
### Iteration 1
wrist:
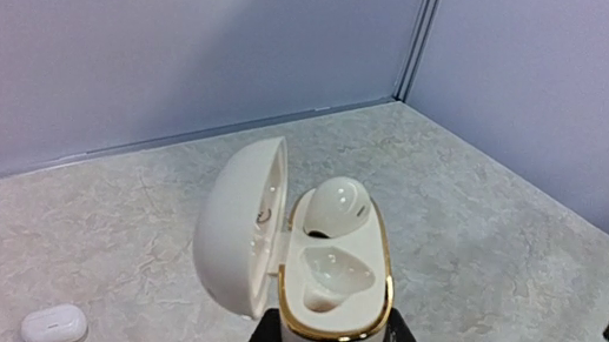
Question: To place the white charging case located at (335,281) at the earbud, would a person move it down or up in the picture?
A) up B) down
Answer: A) up


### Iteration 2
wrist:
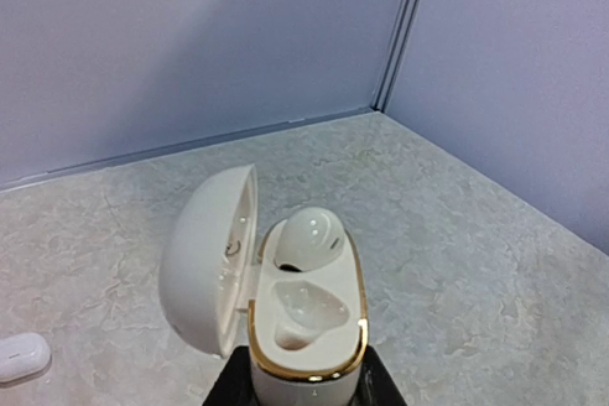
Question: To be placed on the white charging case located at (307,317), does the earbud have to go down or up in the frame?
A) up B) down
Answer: B) down

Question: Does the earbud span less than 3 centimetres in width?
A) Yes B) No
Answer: A) Yes


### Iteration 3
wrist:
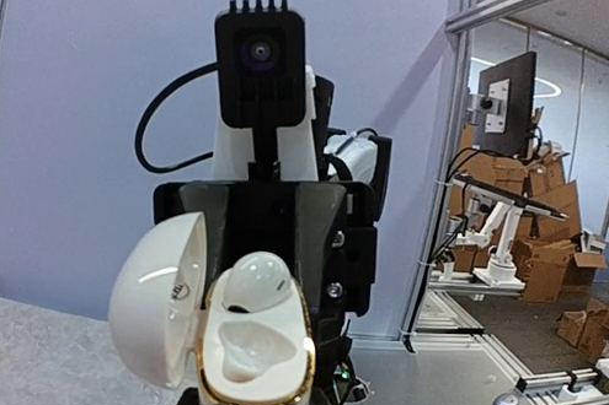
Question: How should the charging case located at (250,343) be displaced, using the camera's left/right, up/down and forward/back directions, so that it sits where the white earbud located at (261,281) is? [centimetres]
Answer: right: 0.2 centimetres; up: 0.9 centimetres; forward: 1.3 centimetres

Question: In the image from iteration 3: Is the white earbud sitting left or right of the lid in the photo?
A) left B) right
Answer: B) right

